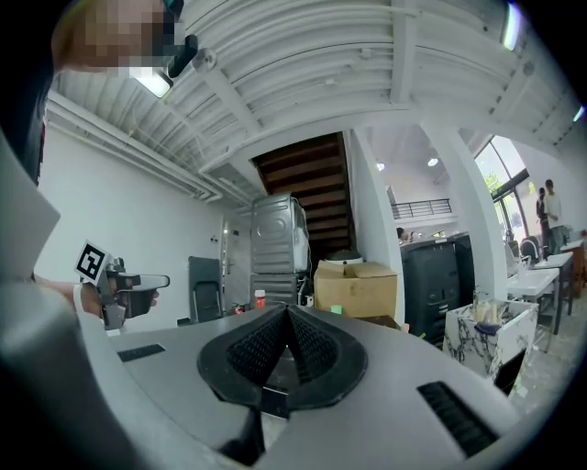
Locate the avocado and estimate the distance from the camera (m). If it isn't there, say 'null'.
null
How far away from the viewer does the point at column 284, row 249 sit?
1.31 metres.
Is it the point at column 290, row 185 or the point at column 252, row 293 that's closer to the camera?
The point at column 252, row 293.
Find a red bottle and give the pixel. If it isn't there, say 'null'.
column 260, row 299
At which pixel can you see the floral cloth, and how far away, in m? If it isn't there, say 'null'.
null
